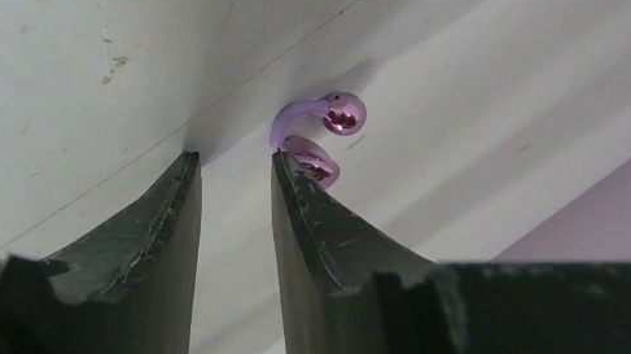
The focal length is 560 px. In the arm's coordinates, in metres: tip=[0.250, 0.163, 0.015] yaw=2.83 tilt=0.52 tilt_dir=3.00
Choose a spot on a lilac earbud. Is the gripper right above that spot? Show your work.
Lilac earbud: pixel (340, 108)
Going straight down, the gripper lands at: (223, 145)
Error right in the picture ≈ 0.034 m
Error up in the picture ≈ 0.003 m
Picture right, in the arm's axes = (cos(yaw), sin(yaw)) = (cos(2.83), sin(2.83)) = (-0.952, 0.307)
Picture up, in the arm's axes = (-sin(yaw), cos(yaw)) = (-0.307, -0.952)
Move = error right · picture right + error up · picture up = 0.034 · (-0.952, 0.307) + 0.003 · (-0.307, -0.952) = (-0.033, 0.008) m
Goal = tip + move = (0.250, 0.163) + (-0.033, 0.008) = (0.217, 0.171) m
Length of the move = √((-0.033)² + 0.008²) = 0.034 m
Lined up (within 0.02 m)? 0.034 ≥ 0.02, so no
